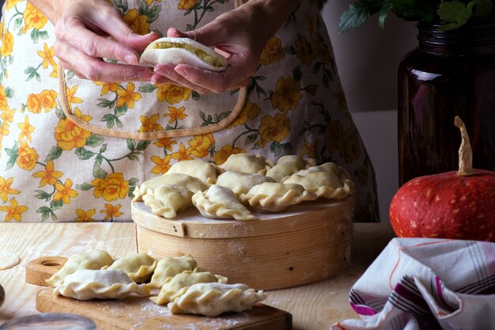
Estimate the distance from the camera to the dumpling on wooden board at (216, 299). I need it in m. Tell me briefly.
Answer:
1.27 meters.
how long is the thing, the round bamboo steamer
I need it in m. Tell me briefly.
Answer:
My estimate is 0.24 meters.
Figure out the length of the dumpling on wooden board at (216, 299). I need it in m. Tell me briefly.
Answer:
0.10 meters or so.
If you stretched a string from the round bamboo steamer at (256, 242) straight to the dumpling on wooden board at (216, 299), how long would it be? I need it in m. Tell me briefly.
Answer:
That's roughly 0.14 meters.
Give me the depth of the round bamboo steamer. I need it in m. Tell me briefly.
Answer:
Its depth is about 1.39 meters.
